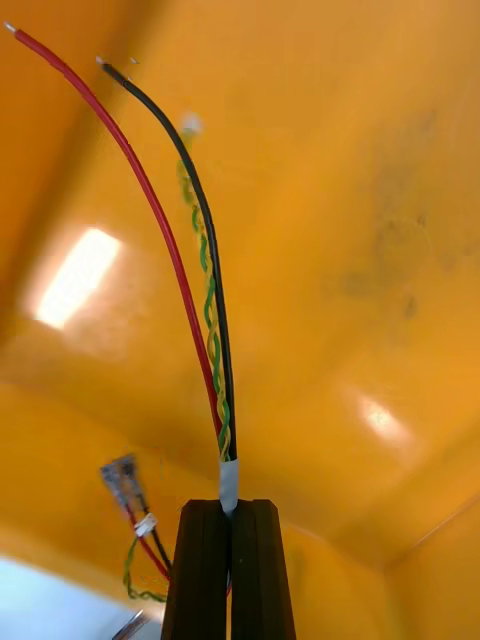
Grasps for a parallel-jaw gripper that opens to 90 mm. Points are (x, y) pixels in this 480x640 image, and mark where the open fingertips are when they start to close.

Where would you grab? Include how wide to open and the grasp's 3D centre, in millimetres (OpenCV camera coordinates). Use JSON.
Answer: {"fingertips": [[197, 367], [258, 353]], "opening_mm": 26, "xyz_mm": [-2, 17, 163]}

